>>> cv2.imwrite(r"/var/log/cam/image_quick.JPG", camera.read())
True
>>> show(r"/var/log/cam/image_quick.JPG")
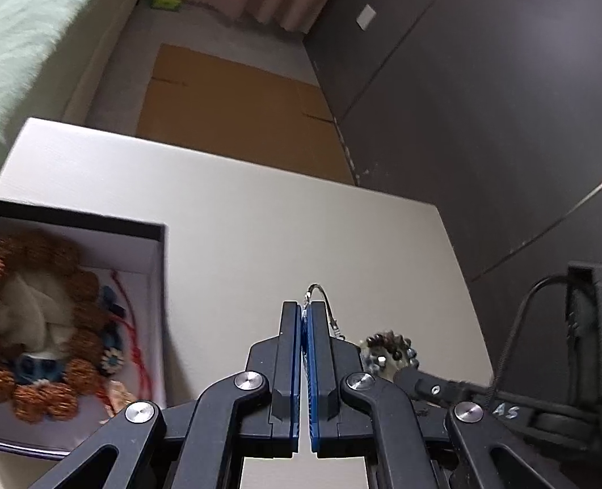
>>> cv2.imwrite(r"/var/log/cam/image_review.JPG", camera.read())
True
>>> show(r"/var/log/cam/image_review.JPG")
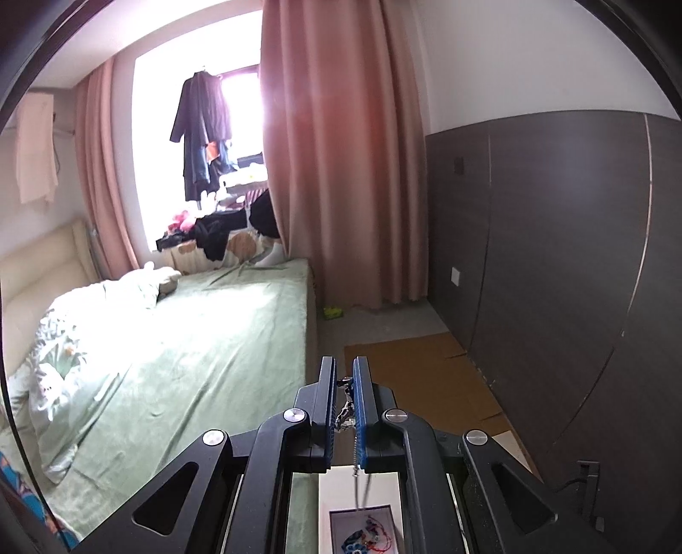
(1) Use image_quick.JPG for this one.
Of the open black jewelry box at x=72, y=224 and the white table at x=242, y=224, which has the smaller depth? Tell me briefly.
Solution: The nearer one is the open black jewelry box.
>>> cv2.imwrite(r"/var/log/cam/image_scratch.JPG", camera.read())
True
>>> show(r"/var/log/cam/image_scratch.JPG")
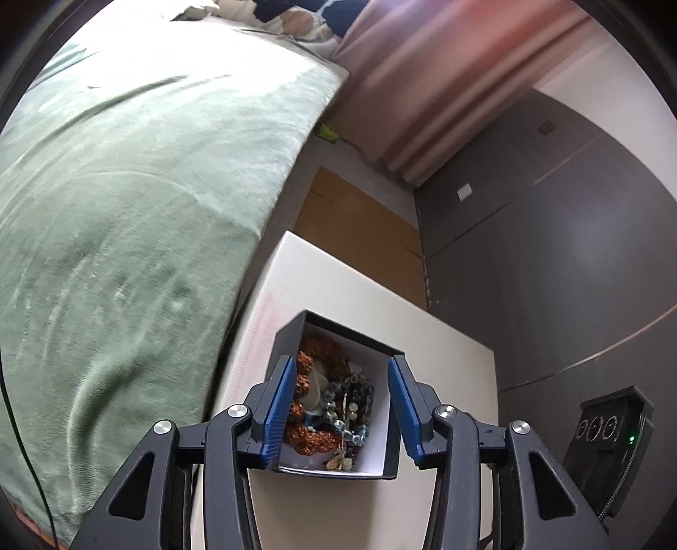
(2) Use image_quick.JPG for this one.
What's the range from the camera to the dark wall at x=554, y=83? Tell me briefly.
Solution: The camera is 508mm from the dark wall at x=554, y=83.
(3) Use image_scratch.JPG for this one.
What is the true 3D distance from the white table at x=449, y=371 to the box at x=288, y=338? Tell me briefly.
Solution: Roughly 264mm.
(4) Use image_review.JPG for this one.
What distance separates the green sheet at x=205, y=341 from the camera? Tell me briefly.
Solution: The green sheet at x=205, y=341 sits about 890mm away.
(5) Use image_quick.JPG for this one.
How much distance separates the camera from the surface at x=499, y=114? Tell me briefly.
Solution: Depth: 637mm.
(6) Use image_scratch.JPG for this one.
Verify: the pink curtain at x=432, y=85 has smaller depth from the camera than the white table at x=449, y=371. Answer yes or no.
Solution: No.
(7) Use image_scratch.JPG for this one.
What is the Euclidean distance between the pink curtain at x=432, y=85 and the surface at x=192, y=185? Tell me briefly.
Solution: About 1371mm, straight-line.
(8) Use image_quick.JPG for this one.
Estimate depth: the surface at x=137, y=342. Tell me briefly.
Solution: Somewhere near 180mm.
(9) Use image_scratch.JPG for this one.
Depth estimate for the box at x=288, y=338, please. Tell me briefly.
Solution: It's about 184mm away.
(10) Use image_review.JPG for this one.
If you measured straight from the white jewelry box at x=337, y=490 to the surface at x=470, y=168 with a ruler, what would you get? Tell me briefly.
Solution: approx 1317mm
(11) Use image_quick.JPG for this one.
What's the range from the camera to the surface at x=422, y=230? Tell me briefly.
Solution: Somewhere near 357mm.
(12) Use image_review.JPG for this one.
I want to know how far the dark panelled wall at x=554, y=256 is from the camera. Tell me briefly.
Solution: About 632mm.
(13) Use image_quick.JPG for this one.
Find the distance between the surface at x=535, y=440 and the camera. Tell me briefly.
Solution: Roughly 106mm.
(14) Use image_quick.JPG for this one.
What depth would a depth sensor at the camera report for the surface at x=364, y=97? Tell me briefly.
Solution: Somewhere near 1076mm.
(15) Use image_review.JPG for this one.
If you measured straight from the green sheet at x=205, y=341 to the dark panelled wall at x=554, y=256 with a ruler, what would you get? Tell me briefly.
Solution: Roughly 1262mm.
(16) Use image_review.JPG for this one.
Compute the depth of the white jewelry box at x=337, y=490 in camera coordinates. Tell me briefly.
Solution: 403mm or so.
